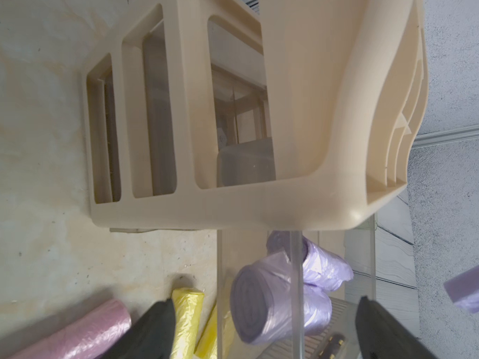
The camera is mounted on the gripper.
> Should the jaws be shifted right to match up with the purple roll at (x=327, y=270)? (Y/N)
Y
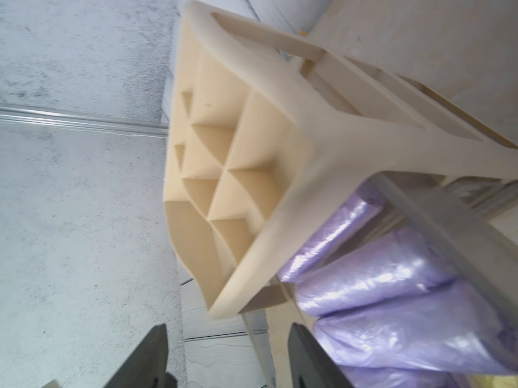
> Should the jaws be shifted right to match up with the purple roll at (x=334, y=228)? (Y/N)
Y
